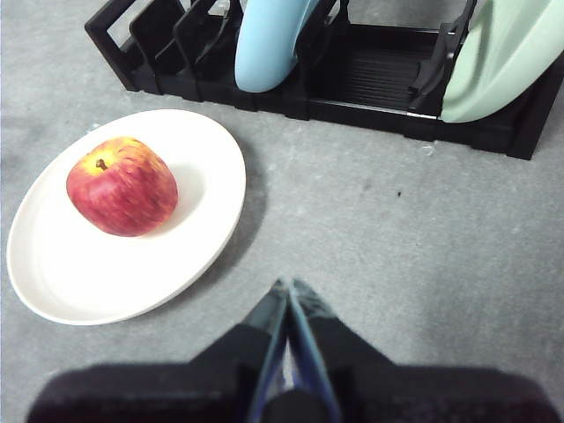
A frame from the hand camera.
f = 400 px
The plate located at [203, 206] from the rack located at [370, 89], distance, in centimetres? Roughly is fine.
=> 18
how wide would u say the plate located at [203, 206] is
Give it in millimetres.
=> 194
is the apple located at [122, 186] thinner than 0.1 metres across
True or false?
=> true
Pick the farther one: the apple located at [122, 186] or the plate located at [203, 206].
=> plate
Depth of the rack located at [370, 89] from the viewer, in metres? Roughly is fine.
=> 0.36
